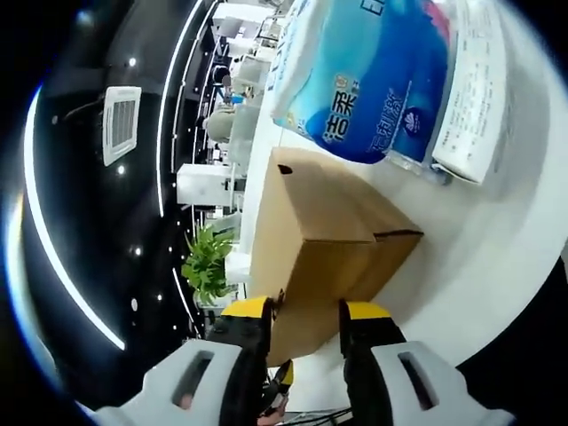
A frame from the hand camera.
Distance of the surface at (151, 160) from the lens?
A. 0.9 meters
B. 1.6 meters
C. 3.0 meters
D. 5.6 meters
C.
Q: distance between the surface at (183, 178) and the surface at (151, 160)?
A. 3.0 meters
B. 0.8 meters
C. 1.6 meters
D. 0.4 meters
C.
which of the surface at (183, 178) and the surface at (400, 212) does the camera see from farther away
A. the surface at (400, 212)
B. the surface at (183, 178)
B.
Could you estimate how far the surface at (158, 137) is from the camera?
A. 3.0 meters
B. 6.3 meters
A.
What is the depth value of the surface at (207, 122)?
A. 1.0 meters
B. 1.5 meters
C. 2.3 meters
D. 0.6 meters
C.
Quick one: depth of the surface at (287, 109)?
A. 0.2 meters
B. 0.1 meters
B.
